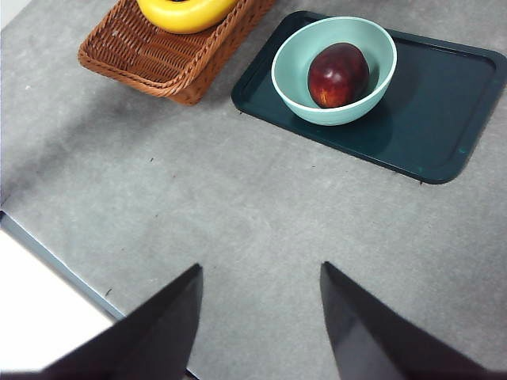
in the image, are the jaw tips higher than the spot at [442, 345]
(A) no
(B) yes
(B)

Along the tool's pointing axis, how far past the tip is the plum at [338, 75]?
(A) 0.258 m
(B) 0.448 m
(A)

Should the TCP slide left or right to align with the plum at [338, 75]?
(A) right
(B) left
(A)

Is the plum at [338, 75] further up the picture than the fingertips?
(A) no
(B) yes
(B)

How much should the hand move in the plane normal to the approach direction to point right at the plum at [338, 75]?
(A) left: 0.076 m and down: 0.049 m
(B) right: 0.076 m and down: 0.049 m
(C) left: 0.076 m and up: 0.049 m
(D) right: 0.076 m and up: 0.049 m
(D)

